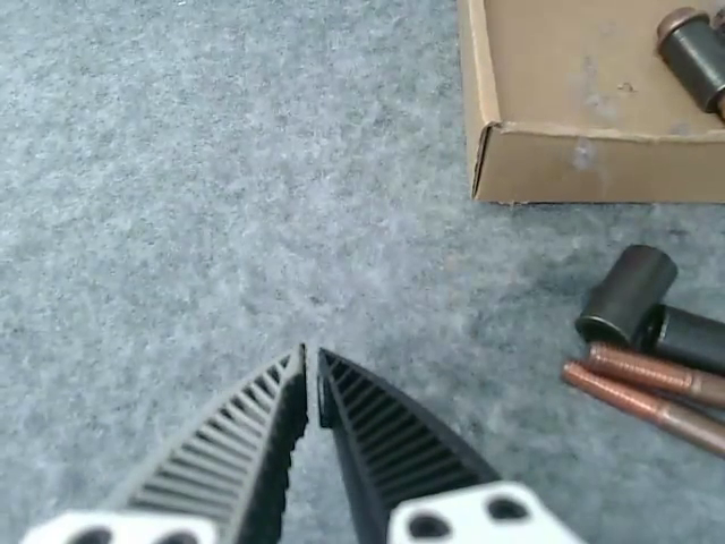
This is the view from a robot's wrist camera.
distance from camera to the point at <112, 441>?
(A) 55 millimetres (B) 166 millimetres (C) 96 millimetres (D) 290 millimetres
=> (B)
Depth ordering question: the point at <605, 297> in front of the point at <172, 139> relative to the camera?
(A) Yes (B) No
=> (A)
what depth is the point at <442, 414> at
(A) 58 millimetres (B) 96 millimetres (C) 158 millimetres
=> (C)
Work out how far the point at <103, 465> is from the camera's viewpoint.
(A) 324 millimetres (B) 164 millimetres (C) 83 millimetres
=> (B)
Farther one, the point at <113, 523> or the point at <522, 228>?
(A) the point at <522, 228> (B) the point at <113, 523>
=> (A)
